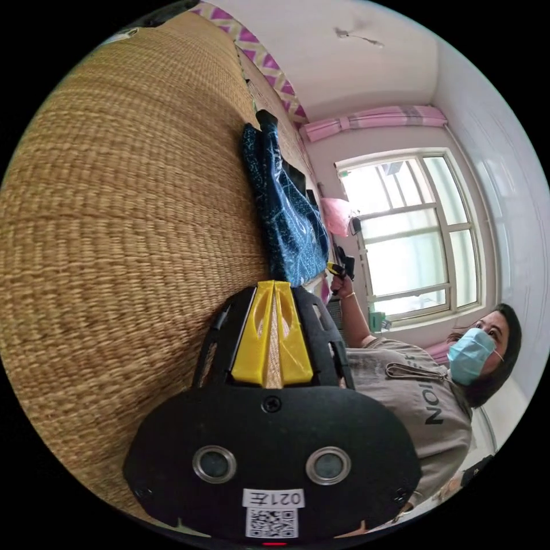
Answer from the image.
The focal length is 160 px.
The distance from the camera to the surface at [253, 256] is 0.21 meters.
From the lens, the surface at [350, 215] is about 1.40 meters away.
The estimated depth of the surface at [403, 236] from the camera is 1.67 meters.
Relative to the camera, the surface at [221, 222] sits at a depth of 0.17 meters.
